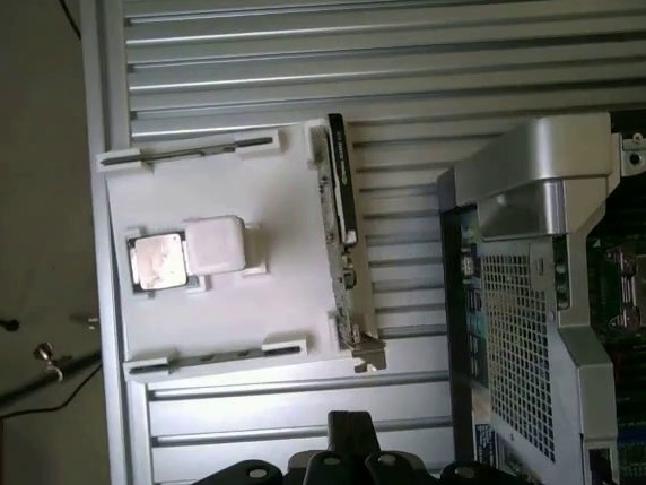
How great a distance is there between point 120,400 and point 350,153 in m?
0.286

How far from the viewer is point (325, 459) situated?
106mm

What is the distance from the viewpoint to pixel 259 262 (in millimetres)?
359

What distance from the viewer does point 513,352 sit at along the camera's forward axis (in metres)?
0.277

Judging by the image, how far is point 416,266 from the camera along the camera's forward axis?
0.379m

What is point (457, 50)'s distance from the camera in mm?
385

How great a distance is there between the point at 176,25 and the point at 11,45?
1.215 metres

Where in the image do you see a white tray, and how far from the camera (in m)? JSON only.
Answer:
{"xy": [285, 184], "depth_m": 0.368}

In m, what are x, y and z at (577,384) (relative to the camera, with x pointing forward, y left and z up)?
(0.207, -0.120, -0.067)

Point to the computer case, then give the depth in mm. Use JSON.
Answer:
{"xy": [520, 184], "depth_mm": 228}

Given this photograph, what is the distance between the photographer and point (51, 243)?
122.7cm

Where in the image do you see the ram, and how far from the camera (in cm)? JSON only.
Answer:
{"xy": [340, 218], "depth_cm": 29.6}

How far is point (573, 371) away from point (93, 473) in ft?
4.527

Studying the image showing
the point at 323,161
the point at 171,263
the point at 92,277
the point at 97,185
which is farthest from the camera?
the point at 92,277

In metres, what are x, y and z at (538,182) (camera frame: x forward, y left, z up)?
(0.219, -0.105, 0.029)

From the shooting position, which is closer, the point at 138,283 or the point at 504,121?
the point at 138,283

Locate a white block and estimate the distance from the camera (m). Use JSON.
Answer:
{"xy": [221, 247], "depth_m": 0.224}

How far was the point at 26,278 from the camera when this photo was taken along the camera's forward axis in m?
1.226

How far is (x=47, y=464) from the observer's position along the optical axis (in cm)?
120.5

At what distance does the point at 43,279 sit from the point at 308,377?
1.149m

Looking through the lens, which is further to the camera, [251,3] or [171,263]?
[251,3]

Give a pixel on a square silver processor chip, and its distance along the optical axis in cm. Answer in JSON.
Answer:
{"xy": [159, 261], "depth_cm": 35.2}
